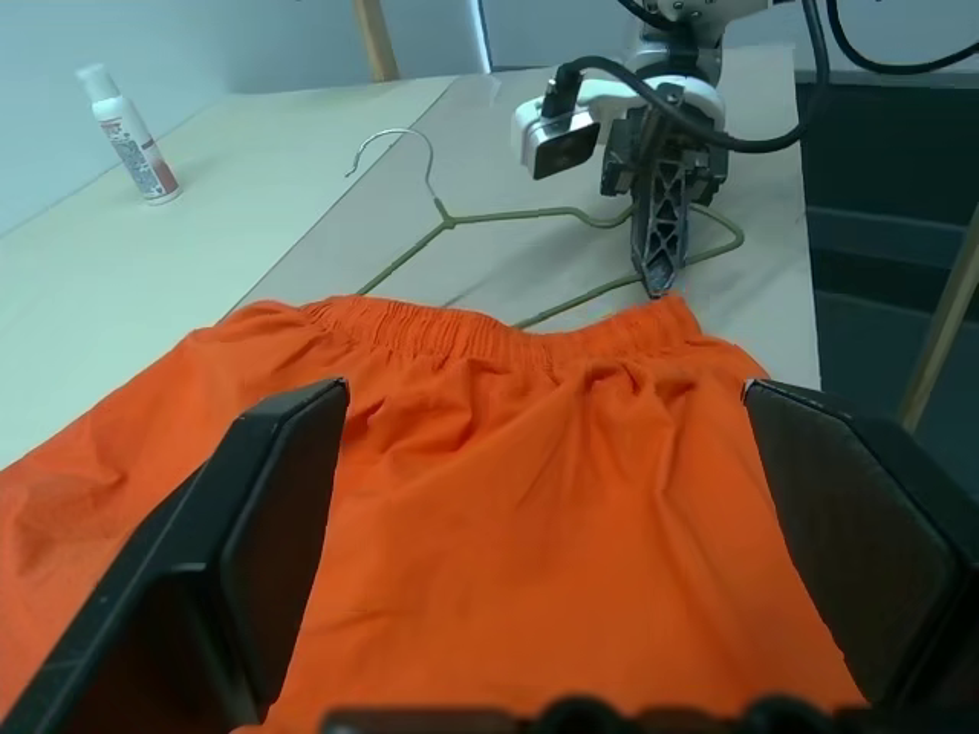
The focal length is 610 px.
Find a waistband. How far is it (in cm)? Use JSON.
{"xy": [653, 328], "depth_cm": 32.2}
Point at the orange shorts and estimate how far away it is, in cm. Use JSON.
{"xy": [552, 528], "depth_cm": 25.0}
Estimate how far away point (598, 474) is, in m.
0.265
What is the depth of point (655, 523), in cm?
24.0
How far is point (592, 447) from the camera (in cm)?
27.4
